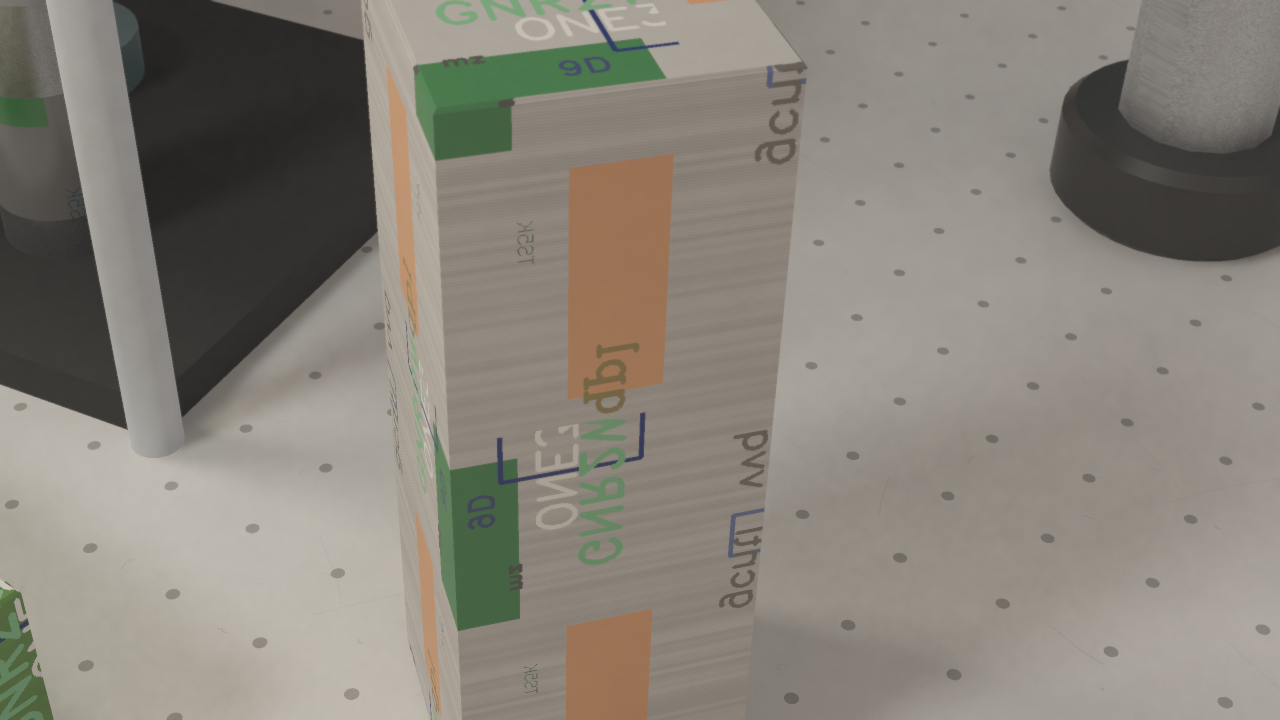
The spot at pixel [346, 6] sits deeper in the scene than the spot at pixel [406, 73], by 44.4 cm.
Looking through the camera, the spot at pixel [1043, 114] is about 71.2 cm away.
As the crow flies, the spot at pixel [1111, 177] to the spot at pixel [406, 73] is 36.7 cm.
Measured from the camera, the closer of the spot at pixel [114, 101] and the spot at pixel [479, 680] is the spot at pixel [479, 680].
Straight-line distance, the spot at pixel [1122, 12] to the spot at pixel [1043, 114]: 10.3 cm.
